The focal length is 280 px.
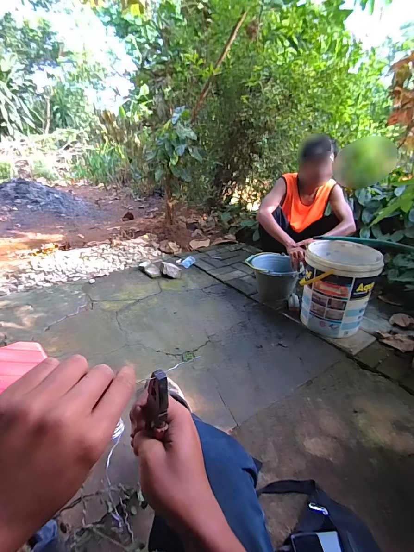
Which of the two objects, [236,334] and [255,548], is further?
[236,334]

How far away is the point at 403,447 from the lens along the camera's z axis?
2.726 ft

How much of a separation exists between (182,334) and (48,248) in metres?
1.597

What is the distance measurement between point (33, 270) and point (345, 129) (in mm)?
2587

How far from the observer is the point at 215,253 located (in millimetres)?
2333

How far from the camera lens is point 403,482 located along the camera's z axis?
0.751m

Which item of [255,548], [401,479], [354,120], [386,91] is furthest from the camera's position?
[354,120]

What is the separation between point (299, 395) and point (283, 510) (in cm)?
38.9

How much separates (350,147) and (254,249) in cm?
105.9

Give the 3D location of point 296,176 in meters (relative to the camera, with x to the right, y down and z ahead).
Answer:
(0.535, -0.593, 1.701)

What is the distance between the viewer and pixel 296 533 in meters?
0.594

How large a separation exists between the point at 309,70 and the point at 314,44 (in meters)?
0.194

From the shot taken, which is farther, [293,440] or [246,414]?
[246,414]

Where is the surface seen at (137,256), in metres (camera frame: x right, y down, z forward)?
(-0.540, -0.149, 2.207)

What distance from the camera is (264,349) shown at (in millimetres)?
1242

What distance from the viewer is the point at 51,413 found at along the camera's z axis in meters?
0.185

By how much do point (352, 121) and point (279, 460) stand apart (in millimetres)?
2442

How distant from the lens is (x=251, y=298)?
1.672 metres

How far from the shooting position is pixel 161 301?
1.585 metres

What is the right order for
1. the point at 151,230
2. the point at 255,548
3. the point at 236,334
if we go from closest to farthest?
the point at 255,548 → the point at 236,334 → the point at 151,230

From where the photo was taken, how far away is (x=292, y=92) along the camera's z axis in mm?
2358

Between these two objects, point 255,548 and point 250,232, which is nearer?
point 255,548

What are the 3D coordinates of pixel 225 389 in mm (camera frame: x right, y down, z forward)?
(67, 405, 1019)
